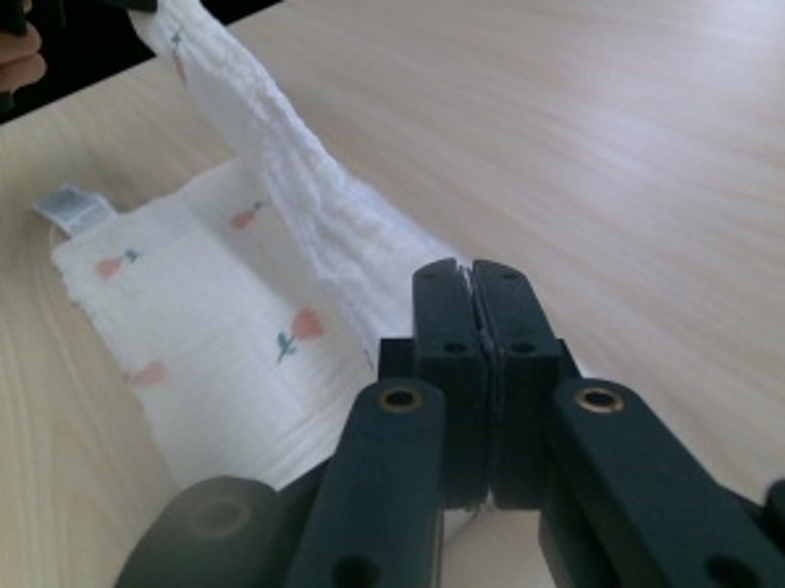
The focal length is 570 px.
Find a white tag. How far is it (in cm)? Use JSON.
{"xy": [77, 208], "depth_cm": 37.2}
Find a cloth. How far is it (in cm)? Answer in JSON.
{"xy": [240, 282], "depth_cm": 28.5}
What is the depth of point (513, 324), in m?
0.087
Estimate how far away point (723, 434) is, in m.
0.187
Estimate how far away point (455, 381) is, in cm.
8.0
